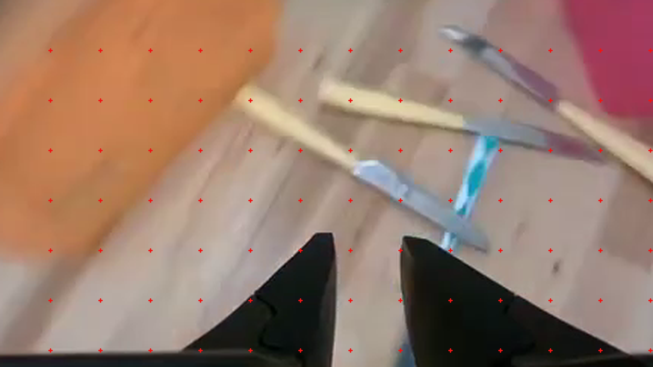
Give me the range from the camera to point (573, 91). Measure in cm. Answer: 37.3 centimetres.
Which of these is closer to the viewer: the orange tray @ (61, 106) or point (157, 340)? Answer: point (157, 340)
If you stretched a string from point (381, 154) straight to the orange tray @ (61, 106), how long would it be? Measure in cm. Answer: About 27.0 centimetres.
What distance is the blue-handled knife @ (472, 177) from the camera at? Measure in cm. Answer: The depth is 36.1 centimetres.
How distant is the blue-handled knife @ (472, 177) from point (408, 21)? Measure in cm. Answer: I'd say 14.1 centimetres.
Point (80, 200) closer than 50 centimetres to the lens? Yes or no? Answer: yes
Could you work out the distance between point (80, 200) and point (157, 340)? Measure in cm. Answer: roughly 12.7 centimetres
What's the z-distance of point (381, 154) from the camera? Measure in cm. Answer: I'd estimate 37.1 centimetres.
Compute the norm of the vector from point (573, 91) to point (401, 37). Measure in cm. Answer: Just about 14.0 centimetres.
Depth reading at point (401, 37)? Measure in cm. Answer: The camera is 39.8 centimetres from point (401, 37).
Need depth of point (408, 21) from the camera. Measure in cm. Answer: About 40.1 centimetres.
